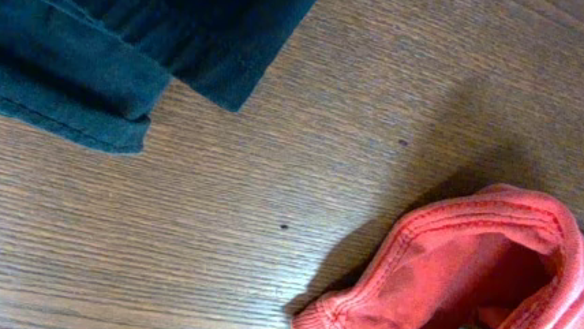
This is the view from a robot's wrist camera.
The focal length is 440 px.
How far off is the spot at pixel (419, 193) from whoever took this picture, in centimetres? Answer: ~17.8 cm
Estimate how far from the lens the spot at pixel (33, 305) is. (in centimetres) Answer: ~15.0 cm
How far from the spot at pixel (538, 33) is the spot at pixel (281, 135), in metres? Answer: ~0.097 m
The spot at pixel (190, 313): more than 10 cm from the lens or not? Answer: yes
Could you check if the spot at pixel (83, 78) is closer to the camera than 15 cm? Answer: yes
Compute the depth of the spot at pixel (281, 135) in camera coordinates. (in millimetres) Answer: ~155 mm
